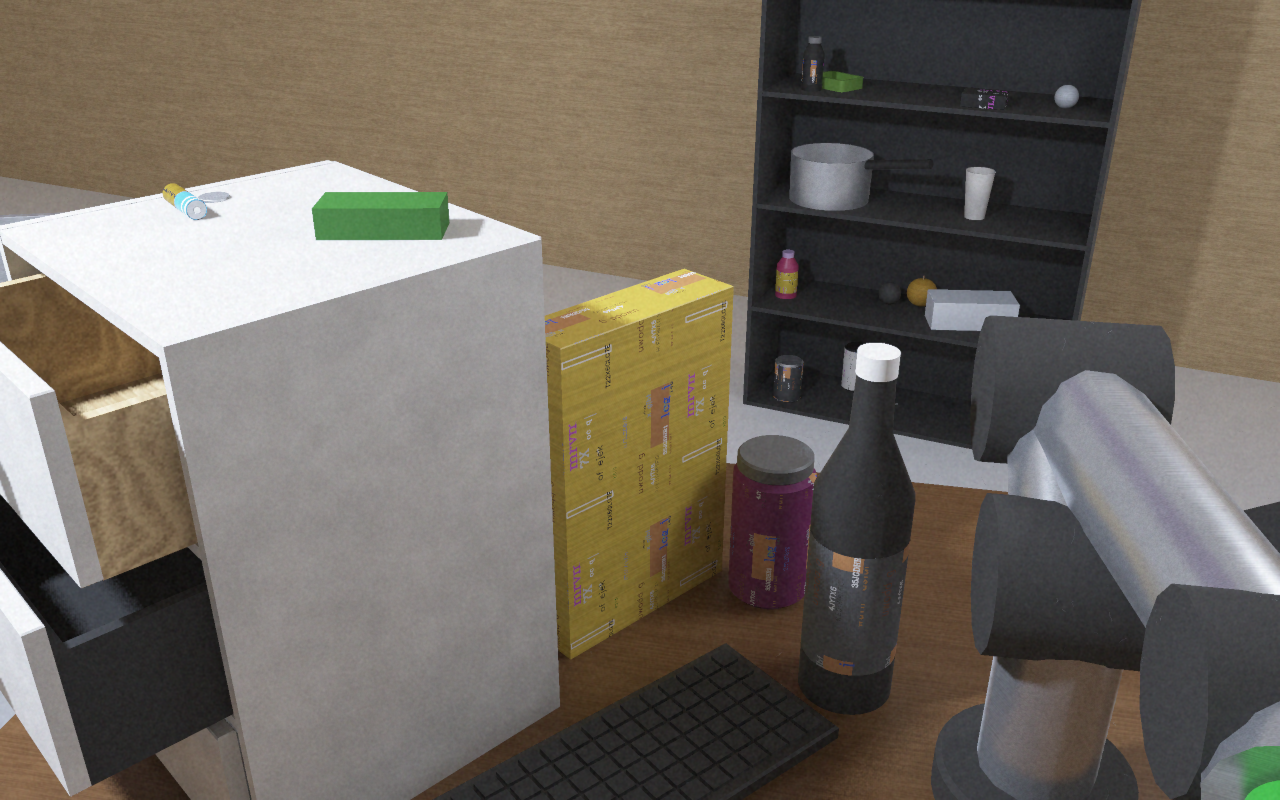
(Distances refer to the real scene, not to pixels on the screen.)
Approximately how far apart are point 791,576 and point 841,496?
20.0 centimetres

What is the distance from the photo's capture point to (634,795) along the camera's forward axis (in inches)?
31.59

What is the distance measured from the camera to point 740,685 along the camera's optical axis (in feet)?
2.973

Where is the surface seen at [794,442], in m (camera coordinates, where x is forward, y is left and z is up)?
(0.999, -0.137, -0.038)

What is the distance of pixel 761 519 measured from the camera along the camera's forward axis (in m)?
0.975

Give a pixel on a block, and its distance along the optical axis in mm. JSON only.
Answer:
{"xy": [381, 216], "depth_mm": 723}

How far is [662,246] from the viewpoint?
3760mm

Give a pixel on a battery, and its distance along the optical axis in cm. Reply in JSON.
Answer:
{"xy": [184, 201], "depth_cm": 76.5}

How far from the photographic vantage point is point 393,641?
75.8 centimetres

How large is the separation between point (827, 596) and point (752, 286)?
80.66 inches

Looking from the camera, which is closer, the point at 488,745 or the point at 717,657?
the point at 488,745

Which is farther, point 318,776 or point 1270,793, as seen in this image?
point 318,776

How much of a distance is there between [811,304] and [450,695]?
7.239 feet

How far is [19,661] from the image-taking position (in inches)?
24.44

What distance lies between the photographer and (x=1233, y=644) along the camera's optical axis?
0.527m

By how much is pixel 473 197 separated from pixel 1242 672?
3678 mm

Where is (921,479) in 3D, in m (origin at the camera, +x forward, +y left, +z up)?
(2.662, -0.665, -0.188)

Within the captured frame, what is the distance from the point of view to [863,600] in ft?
2.788

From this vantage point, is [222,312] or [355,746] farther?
[355,746]
